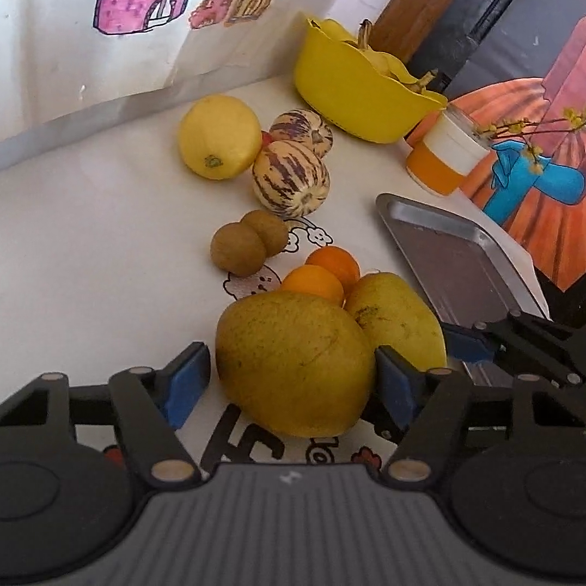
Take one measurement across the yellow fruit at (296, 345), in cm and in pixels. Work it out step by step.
Physical size ≈ 5.4 cm
Edges: (281, 433), (306, 294)
Size in pixels = √((306 - 281)² + (433 - 294)²) = 141 px
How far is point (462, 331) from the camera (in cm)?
20.0
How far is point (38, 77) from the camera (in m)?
0.135
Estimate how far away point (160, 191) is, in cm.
22.4
